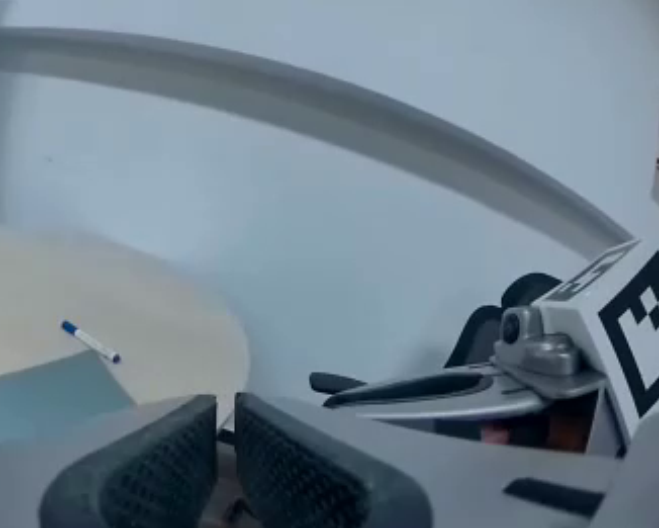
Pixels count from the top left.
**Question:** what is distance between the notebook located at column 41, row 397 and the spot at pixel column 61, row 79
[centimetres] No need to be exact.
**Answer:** 130 centimetres

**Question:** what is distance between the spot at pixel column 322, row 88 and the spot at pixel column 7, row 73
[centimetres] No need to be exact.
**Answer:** 146 centimetres

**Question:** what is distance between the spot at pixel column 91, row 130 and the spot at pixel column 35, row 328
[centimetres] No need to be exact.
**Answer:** 91 centimetres

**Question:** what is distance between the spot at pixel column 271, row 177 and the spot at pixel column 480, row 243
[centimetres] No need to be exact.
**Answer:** 86 centimetres

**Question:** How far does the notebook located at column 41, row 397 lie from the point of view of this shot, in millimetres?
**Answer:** 298 millimetres

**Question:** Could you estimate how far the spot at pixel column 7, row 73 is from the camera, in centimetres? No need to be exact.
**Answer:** 73 centimetres

